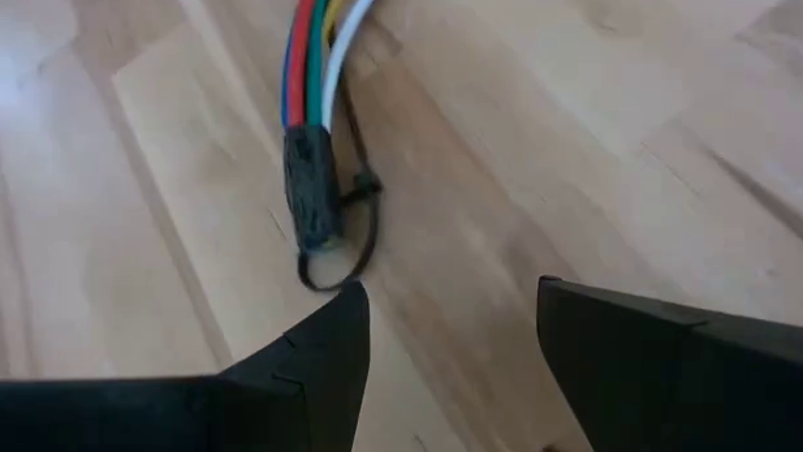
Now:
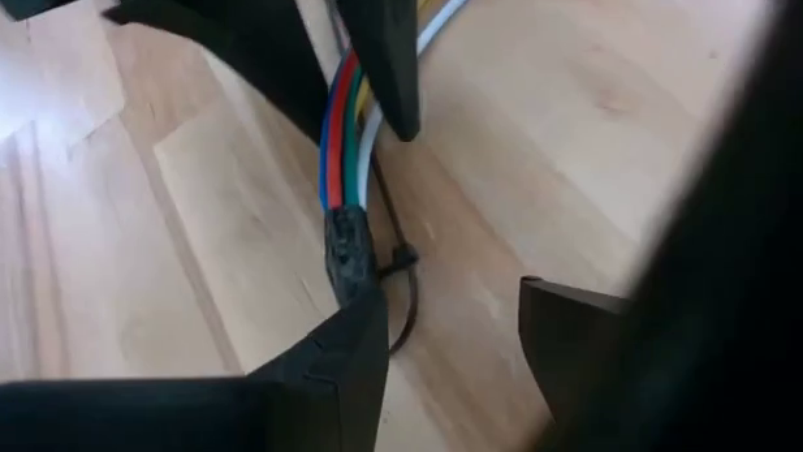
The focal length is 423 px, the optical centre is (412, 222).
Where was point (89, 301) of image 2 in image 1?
[46, 240]
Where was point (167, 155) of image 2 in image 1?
[126, 85]
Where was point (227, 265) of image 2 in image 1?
[191, 198]
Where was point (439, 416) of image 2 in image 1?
[414, 349]
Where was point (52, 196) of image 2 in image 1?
[3, 130]
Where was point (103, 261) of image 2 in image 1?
[60, 198]
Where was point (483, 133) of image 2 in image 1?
[467, 53]
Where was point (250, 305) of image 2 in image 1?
[216, 240]
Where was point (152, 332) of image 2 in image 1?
[114, 270]
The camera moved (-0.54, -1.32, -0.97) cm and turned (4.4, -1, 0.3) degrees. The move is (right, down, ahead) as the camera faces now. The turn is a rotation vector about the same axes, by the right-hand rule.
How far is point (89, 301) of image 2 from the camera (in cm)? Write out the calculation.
Match in image 1: (46, 240)
Lens distortion: small
Without the rotation = (46, 240) rotated by (-4.4, 1, -0.3) degrees = (57, 274)
Disparity in x = 57 - 89 = -32 px
Pixels from centre = 57 - 412 = -355 px
Depth = (focal length * move right - pixels from centre * move ahead) / disparity = (423 * (-0.54) - (-355) * (-0.97)) / (-32) = (-228.42 - 344.35) / (-32) = -572.77 / (-32) = 17.9 cm
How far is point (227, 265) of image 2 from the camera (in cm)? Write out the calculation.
Match in image 1: (191, 198)
Lens distortion: small
Without the rotation = (191, 198) rotated by (-4.4, 1, -0.3) degrees = (201, 232)
Disparity in y = 232 - 265 = -33 px
Pixels from centre = 232 - 222 = 10 px
Depth = (focal length * move down - pixels from centre * move ahead) / disparity = (423 * (-1.32) - 10 * (-0.97)) / (-33) = (-558.36 - (-9.7)) / (-33) = -548.66 / (-33) = 16.6 cm
